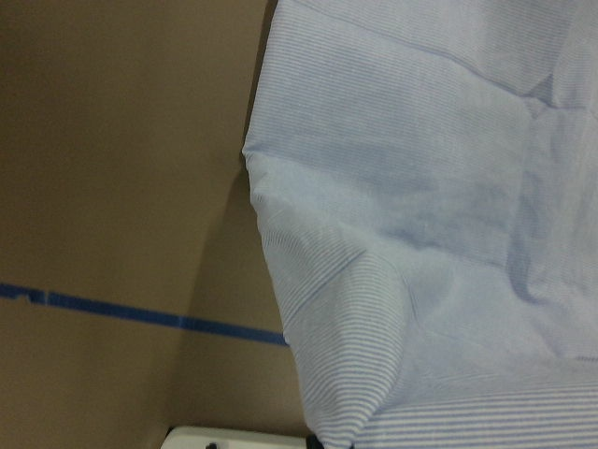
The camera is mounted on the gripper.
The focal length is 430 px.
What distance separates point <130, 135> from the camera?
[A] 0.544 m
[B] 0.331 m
[B]
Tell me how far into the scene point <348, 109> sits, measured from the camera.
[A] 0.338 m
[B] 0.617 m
[A]
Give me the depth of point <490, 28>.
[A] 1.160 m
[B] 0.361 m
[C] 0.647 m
[B]
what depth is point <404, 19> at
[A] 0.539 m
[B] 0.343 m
[B]
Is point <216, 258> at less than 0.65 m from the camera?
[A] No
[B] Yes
[B]
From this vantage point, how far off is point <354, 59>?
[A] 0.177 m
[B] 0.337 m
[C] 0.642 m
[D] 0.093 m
[B]
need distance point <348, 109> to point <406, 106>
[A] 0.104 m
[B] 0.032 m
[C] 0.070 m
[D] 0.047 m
[D]
